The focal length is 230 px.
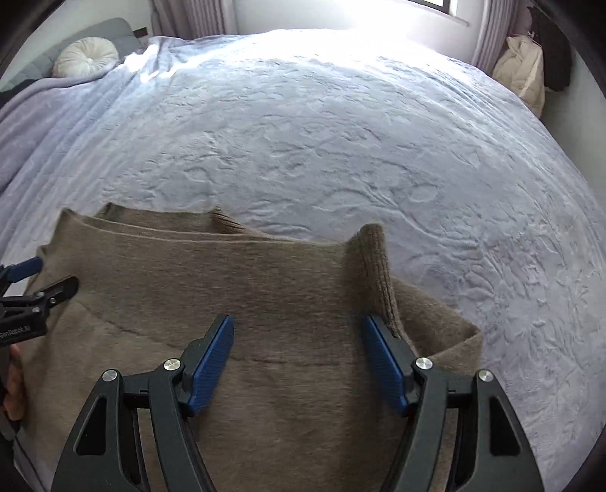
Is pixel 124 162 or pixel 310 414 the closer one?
pixel 310 414

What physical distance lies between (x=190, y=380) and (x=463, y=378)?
0.100 metres

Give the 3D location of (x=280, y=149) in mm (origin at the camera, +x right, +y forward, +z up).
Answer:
(-16, 195, 98)

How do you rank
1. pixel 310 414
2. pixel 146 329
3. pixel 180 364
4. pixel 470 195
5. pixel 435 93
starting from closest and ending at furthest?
pixel 180 364, pixel 310 414, pixel 146 329, pixel 470 195, pixel 435 93

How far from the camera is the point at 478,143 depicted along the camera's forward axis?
0.631 ft

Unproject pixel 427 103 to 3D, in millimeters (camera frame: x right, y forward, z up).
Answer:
(188, 243, 223)

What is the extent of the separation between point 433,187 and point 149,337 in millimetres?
235

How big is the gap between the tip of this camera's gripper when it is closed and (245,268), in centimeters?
4.3

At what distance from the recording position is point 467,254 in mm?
134

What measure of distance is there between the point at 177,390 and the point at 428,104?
395mm

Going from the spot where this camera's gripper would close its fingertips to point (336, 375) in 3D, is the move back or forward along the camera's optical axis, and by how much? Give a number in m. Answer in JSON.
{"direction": "back", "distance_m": 0.026}

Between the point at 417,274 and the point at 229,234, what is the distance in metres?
0.124

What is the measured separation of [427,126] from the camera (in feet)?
0.685

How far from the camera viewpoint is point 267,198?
6.67 inches

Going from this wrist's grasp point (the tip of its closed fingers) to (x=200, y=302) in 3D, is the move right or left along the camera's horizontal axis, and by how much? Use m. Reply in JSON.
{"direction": "left", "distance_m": 0.058}

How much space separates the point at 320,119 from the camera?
8.64 inches

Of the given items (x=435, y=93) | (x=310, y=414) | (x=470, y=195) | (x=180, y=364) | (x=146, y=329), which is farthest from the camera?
(x=435, y=93)

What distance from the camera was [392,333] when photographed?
0.105 meters

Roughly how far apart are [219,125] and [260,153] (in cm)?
8.7

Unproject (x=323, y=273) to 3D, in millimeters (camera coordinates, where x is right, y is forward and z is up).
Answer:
(14, 128, -9)

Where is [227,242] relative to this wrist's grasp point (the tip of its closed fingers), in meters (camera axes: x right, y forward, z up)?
(-0.045, 0.013, 0.046)

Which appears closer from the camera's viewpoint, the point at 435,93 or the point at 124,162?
the point at 124,162

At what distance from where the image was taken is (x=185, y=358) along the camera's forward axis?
7.7 cm

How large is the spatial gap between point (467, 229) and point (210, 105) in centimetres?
34.0

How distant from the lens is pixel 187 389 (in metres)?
0.064

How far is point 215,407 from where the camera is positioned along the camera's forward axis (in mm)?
96

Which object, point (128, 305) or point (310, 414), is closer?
point (310, 414)
